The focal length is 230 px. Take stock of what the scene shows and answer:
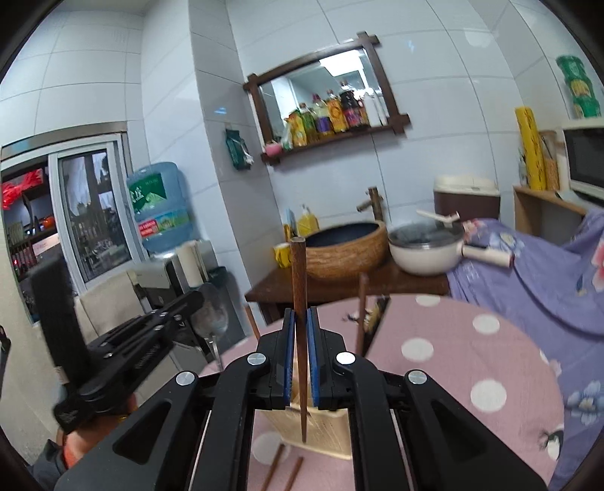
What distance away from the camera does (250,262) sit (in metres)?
1.033

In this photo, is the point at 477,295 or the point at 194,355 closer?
the point at 477,295

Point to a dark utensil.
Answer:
(379,324)

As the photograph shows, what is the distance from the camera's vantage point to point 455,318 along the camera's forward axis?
0.449m

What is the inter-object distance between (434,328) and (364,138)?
0.893 metres

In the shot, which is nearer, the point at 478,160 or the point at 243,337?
the point at 478,160

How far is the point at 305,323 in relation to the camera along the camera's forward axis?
0.391 feet

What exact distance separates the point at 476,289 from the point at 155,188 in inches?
48.22

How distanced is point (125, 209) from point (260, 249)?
76.8cm

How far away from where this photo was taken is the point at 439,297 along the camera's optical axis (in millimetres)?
553

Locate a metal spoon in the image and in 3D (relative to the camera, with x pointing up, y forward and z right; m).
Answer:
[211, 321], at (-0.067, 0.215, -0.090)

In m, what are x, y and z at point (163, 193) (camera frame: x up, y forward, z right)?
(0.256, 0.826, -0.581)

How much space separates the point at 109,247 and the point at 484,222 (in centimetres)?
166.7

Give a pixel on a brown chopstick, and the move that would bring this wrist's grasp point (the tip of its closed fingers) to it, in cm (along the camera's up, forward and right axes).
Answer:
[299,287], offset (2.0, -1.5, -0.2)

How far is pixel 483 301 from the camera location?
0.522m

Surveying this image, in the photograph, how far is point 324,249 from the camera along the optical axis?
786 mm

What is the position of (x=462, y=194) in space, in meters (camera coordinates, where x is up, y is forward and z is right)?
(0.220, 0.685, 0.590)

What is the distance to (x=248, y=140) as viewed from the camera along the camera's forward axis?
1088 millimetres

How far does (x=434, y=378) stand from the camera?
12.85 inches

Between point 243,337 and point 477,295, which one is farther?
point 243,337

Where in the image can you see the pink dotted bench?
(472, 348)

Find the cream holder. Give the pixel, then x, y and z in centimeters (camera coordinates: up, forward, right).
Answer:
[321,427], at (-19.9, 21.2, 2.3)
